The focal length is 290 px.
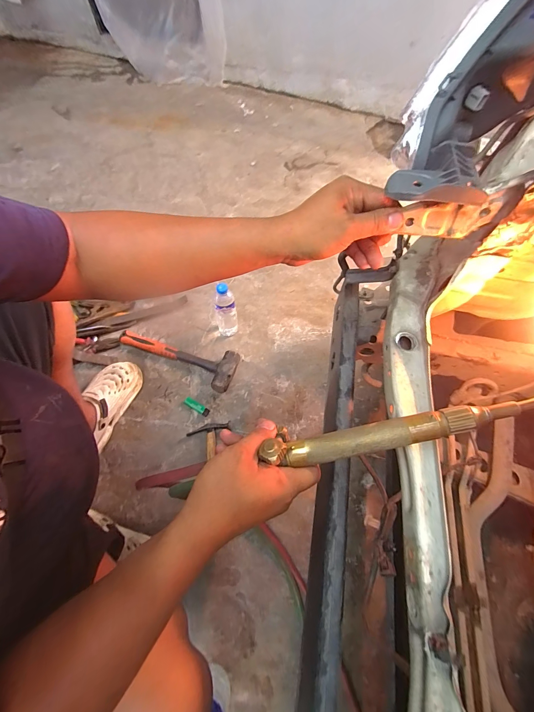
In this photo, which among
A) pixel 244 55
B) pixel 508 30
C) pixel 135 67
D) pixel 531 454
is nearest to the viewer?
pixel 508 30

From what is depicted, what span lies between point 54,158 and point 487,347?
177.6 centimetres

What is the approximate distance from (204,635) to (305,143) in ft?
6.174

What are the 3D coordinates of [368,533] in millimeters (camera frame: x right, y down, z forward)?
(249, 438, 725)

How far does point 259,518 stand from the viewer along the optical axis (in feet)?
0.918

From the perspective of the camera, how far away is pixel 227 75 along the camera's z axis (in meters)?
1.636

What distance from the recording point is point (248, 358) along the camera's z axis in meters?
0.944

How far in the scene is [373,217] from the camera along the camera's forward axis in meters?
0.315

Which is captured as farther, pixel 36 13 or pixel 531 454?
pixel 36 13

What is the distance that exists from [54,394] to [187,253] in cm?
27.7

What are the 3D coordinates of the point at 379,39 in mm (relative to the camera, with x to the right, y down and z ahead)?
(542, -1522, 1419)

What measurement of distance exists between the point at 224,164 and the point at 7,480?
4.919ft

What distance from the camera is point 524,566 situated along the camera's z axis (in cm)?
70.3

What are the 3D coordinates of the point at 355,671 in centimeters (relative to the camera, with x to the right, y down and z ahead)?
(18.2, 65.0, 60.7)

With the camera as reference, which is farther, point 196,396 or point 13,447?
point 196,396

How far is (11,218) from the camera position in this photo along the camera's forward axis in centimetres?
26.0

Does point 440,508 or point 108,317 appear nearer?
point 440,508

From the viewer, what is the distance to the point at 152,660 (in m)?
0.328

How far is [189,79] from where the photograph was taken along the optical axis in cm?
163.8

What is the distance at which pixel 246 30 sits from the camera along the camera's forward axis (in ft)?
4.906

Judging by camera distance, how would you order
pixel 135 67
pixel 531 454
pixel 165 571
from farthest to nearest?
pixel 135 67 > pixel 531 454 > pixel 165 571

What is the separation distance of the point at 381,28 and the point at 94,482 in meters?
2.138

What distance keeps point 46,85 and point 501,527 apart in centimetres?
273.2
